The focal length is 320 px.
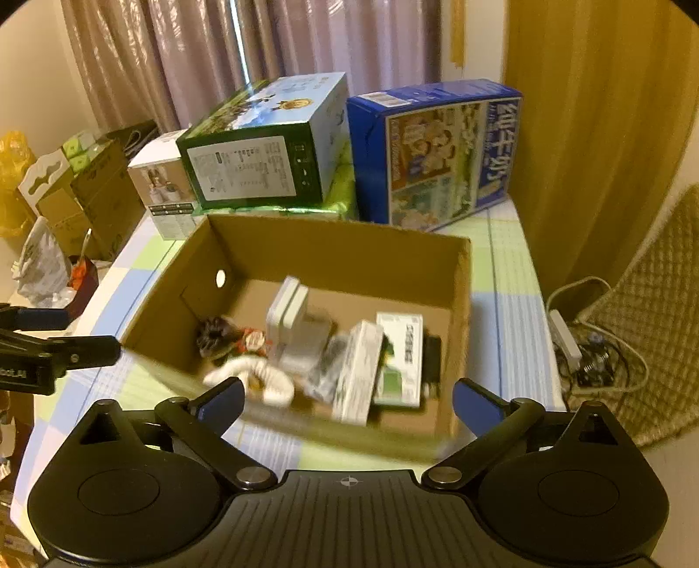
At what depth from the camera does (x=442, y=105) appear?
0.35 m

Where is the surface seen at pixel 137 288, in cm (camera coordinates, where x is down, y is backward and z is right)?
(-2.3, -50.6, -38.4)

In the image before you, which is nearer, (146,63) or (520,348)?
(520,348)

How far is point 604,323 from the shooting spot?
672mm

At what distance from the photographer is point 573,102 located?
40.6 cm

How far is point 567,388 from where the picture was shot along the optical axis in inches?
24.62

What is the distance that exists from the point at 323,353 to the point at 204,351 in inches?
6.01

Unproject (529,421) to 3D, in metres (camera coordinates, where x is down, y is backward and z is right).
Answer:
(0.032, -0.074, 0.049)

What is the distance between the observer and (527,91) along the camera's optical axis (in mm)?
423

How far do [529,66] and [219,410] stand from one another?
2.068 feet

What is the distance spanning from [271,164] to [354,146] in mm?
122

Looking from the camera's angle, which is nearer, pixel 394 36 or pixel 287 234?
pixel 287 234

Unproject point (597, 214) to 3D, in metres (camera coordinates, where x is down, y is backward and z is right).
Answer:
(-0.204, -0.582, 0.587)

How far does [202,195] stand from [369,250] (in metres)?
0.27

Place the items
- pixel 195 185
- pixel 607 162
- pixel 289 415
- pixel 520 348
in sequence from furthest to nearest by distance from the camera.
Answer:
pixel 607 162
pixel 195 185
pixel 520 348
pixel 289 415

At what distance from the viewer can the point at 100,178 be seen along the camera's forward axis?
0.92 meters

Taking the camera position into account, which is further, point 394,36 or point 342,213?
point 394,36

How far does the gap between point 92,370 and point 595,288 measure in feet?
3.90

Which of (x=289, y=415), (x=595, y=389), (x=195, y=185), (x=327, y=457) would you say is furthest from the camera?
(x=595, y=389)

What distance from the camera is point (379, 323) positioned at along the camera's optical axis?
385 millimetres

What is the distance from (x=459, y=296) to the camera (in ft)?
1.01

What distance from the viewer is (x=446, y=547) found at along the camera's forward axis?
3.9 centimetres

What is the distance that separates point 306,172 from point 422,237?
0.17 metres
